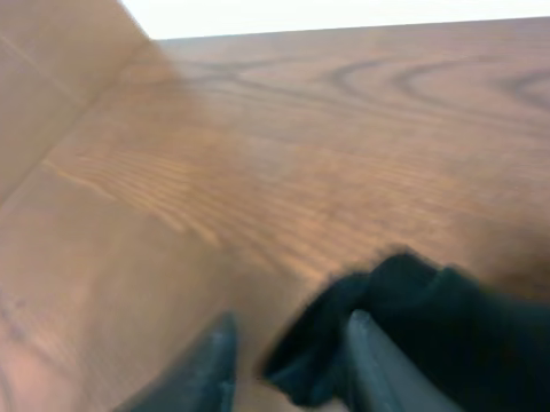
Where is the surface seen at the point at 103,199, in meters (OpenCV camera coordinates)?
(-0.240, -0.009, 0.533)

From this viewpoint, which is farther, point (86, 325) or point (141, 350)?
point (86, 325)

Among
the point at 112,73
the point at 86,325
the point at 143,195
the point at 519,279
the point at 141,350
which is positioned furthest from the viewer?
the point at 112,73

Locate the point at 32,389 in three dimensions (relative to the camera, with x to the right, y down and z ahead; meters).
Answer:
(-0.250, 0.190, 0.394)

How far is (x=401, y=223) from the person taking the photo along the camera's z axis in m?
0.308

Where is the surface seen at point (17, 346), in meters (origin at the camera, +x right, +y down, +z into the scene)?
(-0.298, 0.163, 0.442)

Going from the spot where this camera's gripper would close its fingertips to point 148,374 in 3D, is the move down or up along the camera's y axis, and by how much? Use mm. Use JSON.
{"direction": "down", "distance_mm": 118}

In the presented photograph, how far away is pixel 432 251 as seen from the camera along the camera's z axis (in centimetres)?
28.3

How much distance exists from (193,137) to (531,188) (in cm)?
40.1

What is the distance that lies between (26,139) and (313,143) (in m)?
0.569

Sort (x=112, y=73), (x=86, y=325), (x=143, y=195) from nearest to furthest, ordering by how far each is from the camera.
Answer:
(x=86, y=325), (x=143, y=195), (x=112, y=73)

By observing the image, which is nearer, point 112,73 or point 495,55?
point 495,55

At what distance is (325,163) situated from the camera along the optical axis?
382 mm

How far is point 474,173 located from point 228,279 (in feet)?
0.784

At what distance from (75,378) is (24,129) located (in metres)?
0.504

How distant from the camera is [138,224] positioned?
467mm

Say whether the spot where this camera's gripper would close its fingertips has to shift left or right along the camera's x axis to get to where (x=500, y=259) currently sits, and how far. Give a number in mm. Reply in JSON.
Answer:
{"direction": "right", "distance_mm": 157}

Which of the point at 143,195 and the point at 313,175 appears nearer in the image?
the point at 313,175

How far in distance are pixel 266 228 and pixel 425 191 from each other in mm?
153

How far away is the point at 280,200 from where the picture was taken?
1.253ft

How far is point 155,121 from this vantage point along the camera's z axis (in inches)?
23.29

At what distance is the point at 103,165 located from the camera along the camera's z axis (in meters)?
0.587

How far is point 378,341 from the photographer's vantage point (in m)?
0.076

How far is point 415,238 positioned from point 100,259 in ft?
1.208

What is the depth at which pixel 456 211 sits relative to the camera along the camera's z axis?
0.291 metres

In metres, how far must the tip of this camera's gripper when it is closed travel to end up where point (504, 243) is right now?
0.234

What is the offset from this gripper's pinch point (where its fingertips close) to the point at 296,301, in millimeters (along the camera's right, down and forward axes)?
(14, 46, 218)
